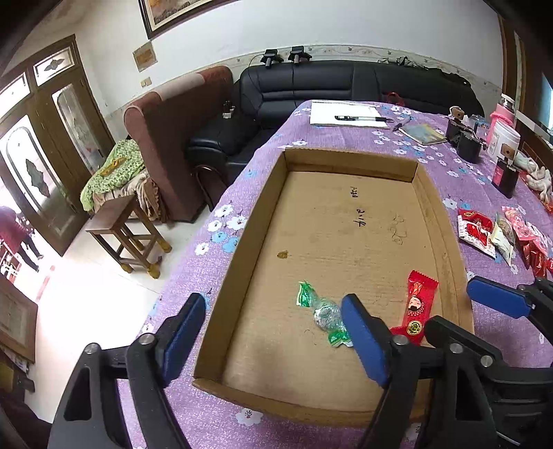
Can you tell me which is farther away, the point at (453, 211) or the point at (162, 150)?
the point at (162, 150)

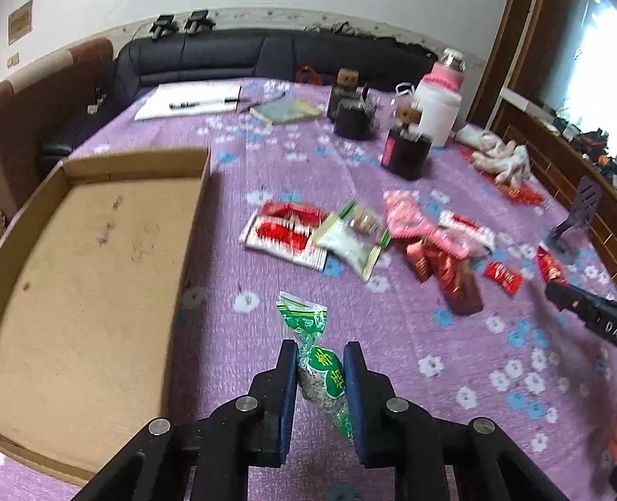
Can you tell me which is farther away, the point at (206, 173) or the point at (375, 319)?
the point at (206, 173)

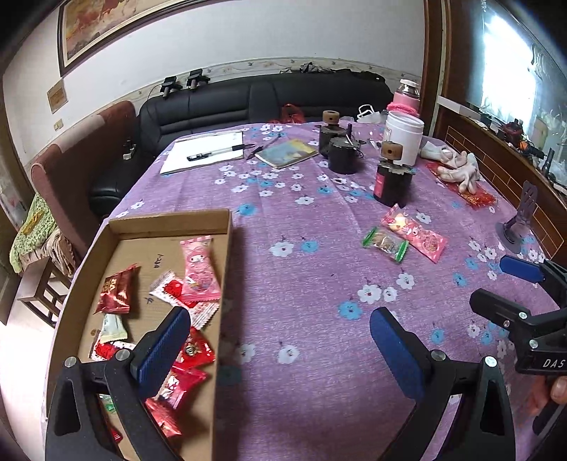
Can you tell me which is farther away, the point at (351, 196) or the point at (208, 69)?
the point at (208, 69)

